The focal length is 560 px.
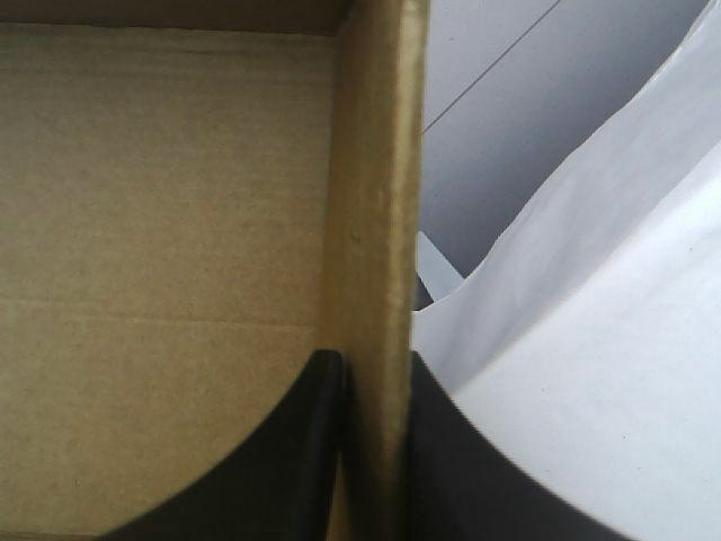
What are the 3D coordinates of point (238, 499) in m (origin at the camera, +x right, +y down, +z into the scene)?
(-0.014, 0.031, 0.067)

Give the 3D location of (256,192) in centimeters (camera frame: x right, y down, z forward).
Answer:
(-3.3, -1.7, 18.0)

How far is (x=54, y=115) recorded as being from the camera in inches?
7.09

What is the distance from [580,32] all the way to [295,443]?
0.541 metres

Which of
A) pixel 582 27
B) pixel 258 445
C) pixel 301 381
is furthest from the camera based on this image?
pixel 582 27

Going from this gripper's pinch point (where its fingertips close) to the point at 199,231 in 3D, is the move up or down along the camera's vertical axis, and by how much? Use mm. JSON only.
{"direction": "up", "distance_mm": 36}

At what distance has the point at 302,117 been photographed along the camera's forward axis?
17.8 cm

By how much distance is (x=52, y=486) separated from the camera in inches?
7.54

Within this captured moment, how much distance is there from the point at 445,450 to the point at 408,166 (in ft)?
0.149

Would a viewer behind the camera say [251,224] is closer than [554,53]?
Yes

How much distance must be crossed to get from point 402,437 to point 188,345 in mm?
109

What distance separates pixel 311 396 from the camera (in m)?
0.096

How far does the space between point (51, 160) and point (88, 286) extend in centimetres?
4.2

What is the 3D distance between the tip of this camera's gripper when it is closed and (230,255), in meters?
0.079

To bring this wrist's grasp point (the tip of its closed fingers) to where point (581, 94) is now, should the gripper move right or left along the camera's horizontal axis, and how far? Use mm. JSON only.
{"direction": "right", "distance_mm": 209}

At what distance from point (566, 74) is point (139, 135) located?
0.457 metres

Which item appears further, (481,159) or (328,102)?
(481,159)

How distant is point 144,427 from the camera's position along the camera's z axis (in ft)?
0.616

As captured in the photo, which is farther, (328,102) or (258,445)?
(328,102)

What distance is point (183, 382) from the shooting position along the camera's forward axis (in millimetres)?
186

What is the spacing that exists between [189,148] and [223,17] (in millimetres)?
41

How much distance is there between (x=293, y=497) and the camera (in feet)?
0.223

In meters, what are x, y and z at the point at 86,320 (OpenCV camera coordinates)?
(-0.090, 0.025, 0.185)

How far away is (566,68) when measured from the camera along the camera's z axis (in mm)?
529

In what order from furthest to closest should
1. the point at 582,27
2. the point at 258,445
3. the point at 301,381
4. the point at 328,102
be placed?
the point at 582,27
the point at 328,102
the point at 301,381
the point at 258,445

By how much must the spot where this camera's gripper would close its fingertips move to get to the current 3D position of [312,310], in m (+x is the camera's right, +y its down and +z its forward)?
(-0.017, -0.010, 0.060)

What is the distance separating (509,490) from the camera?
71mm
